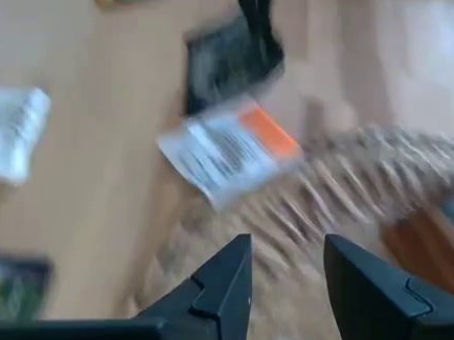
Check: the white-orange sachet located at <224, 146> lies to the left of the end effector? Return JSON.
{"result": true}
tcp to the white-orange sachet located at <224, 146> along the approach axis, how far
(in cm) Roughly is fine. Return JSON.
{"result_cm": 14}
